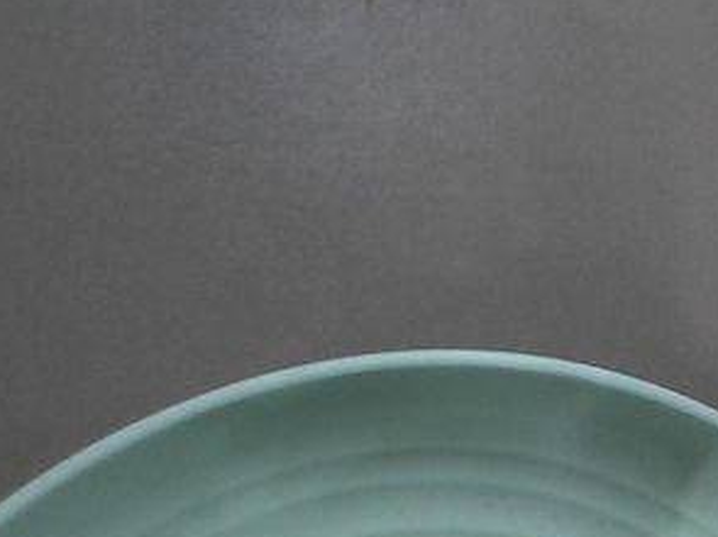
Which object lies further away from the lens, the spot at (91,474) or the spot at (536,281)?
spot at (536,281)
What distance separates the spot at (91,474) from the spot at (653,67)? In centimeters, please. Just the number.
13.9
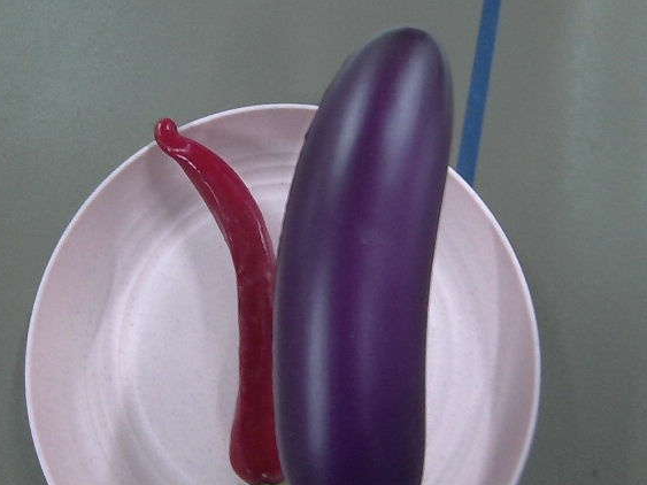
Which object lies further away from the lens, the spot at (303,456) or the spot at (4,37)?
spot at (4,37)
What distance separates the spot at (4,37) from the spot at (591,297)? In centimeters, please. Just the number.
36.9
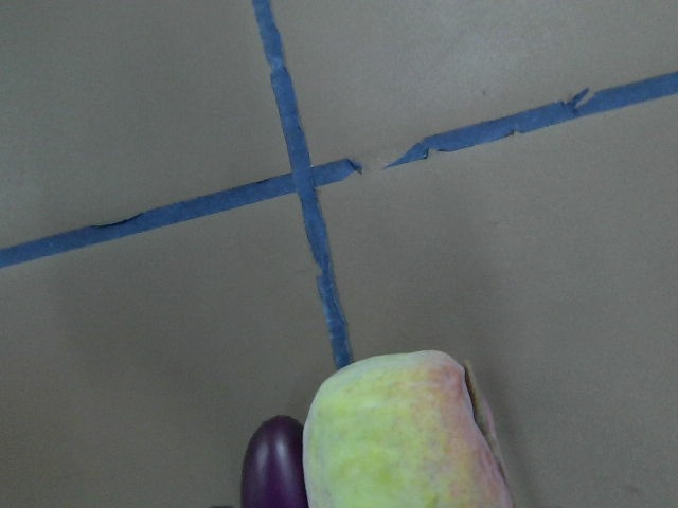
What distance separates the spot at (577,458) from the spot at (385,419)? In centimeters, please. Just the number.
11.0
